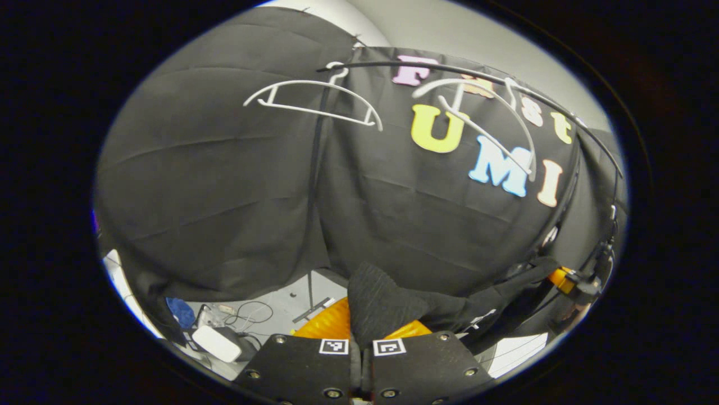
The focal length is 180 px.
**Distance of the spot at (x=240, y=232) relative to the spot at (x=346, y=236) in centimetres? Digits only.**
71.3

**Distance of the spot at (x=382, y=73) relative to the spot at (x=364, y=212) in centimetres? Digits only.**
111.5

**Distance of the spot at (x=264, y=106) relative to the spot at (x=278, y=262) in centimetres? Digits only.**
108.4

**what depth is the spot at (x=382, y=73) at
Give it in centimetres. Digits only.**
90.9

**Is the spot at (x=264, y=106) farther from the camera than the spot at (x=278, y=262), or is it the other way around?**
spot at (x=278, y=262)

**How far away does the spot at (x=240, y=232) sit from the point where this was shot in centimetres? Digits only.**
81.1

